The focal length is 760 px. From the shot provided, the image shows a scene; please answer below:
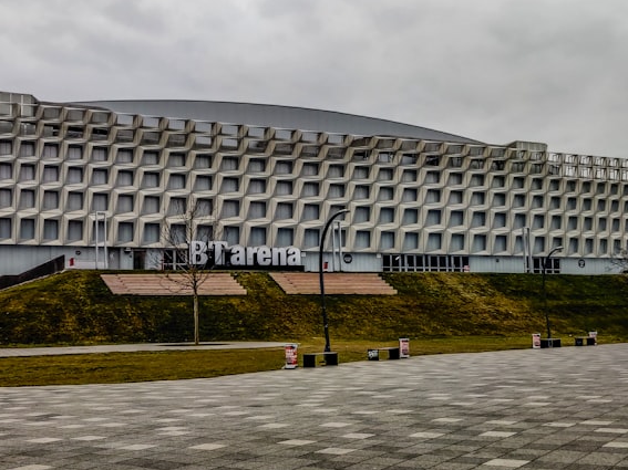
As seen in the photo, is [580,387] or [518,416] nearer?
[518,416]

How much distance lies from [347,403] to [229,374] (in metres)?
10.9

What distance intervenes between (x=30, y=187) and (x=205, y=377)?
57.2 meters

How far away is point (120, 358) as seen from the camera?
3591 cm

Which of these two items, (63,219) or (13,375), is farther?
(63,219)

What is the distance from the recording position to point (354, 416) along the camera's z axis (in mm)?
15951

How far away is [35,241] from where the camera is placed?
253 ft

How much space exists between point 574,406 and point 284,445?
7977mm

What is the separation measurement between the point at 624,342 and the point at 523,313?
17.8 meters

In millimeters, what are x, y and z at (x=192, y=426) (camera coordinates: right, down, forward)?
(-2389, 3753, 14838)

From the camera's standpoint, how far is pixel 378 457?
11271 millimetres

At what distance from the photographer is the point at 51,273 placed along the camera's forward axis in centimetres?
6681

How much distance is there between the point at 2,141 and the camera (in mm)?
77999

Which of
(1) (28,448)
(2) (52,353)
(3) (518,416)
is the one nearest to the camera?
(1) (28,448)

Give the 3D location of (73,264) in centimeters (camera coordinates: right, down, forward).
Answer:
(-2408, 300, 7554)

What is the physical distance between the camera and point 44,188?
78.2 meters

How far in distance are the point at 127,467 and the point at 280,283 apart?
59149mm

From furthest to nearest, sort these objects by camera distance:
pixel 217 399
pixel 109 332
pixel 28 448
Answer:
pixel 109 332
pixel 217 399
pixel 28 448

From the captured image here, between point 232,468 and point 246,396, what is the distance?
9.95 metres

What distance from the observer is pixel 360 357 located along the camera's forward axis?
3708 centimetres

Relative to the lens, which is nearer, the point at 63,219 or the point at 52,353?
the point at 52,353

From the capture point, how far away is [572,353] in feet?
132

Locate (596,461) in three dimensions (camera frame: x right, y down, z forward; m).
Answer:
(3.94, 3.17, 10.71)
